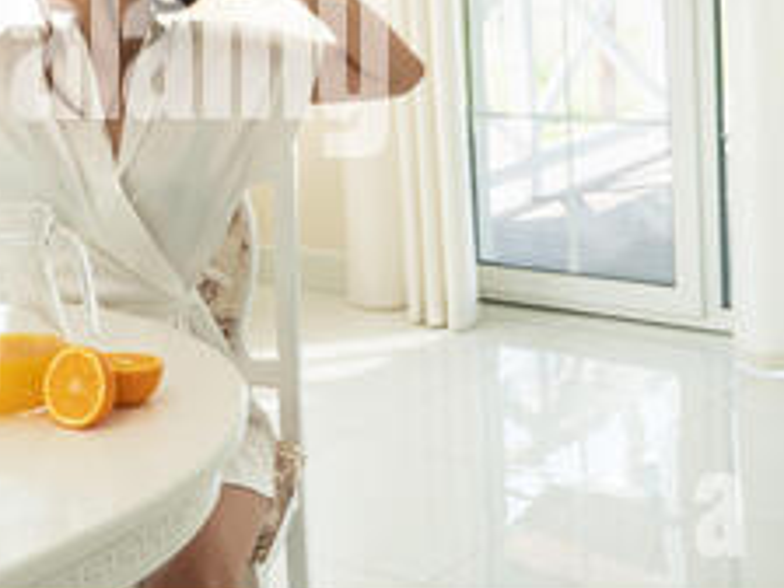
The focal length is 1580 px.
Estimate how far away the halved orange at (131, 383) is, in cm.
130.1
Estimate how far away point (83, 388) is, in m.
1.266
